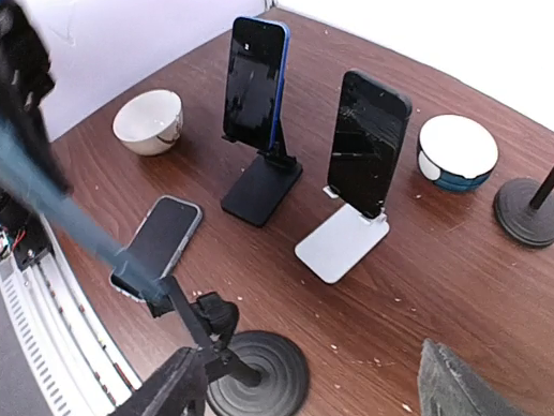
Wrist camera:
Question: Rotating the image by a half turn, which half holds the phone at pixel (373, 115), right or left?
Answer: Left

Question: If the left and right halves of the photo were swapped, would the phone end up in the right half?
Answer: No

